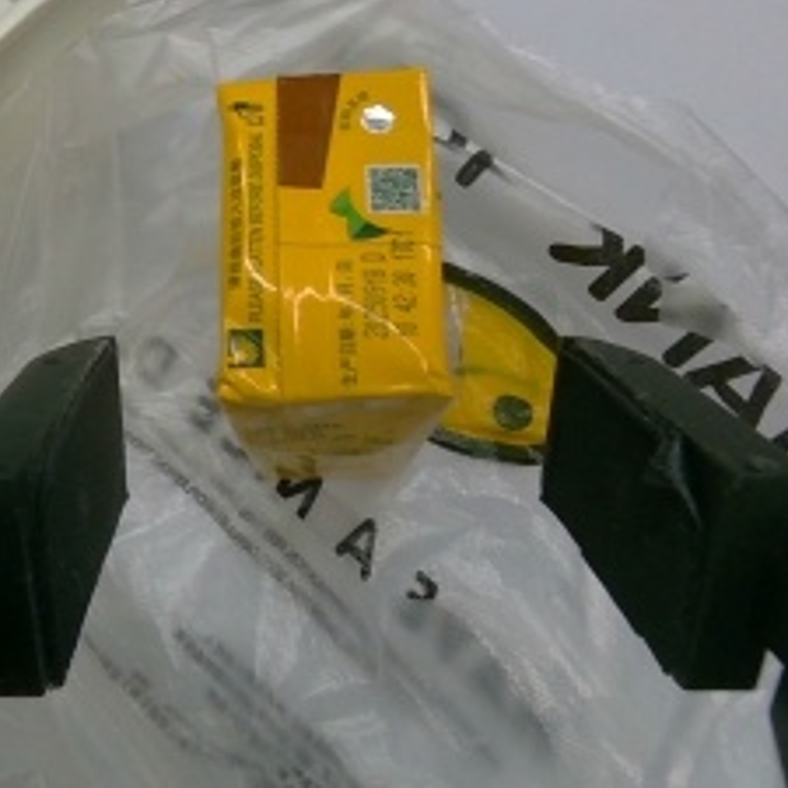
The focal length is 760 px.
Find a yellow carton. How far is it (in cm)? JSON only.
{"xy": [334, 264], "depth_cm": 13.2}
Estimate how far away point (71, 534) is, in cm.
7.8
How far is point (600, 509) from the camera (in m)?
0.090
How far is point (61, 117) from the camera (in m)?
0.200
